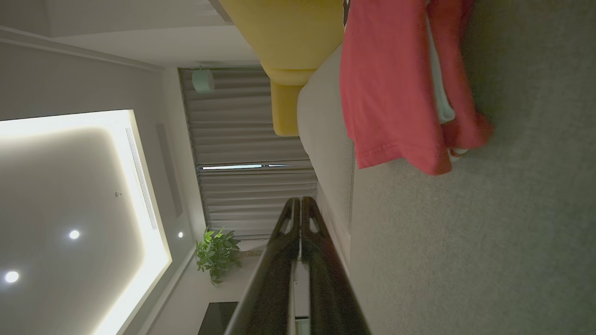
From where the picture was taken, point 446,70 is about 0.12 meters away.
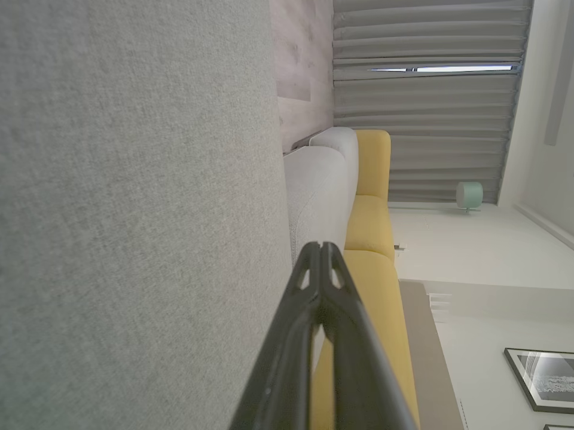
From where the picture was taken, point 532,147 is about 3.00 meters away.
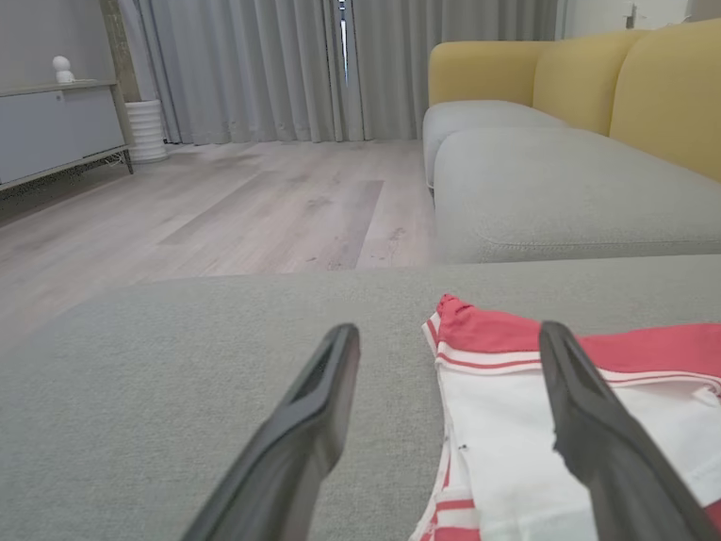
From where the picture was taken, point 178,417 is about 0.29 meters away.
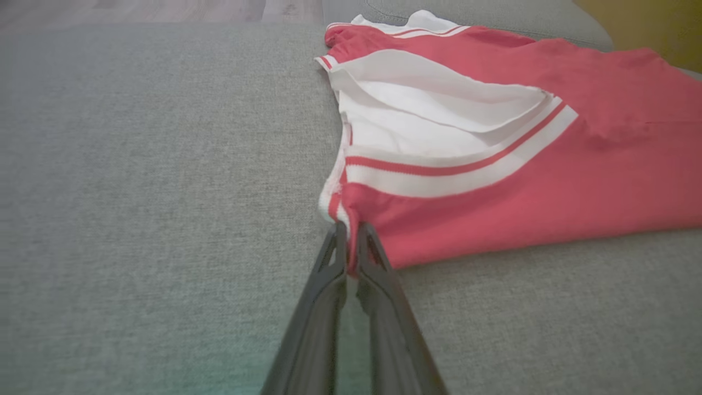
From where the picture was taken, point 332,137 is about 0.16 meters away.
